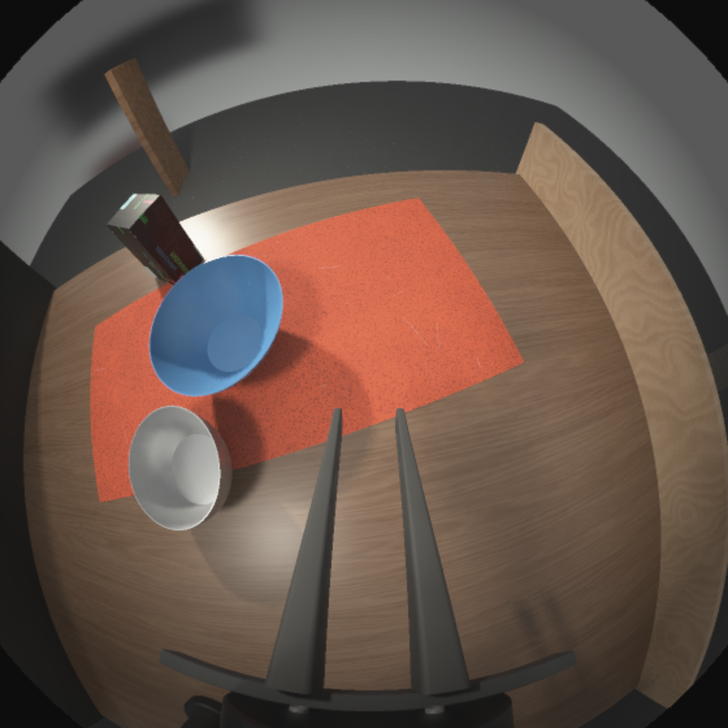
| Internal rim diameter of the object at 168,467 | 11.3 cm |
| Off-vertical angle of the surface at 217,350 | 90° |
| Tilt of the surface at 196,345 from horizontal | 49° |
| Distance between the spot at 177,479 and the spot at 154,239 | 28.0 cm |
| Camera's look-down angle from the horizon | 70° |
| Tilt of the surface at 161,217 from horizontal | 90° |
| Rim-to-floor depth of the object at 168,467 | 5.1 cm |
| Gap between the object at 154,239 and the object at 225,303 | 6.6 cm |
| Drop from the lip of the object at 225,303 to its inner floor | 5.9 cm |
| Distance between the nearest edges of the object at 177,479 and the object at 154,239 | 19.1 cm |
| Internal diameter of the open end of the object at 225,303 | 15.2 cm |
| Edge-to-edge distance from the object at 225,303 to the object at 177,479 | 1.3 cm |
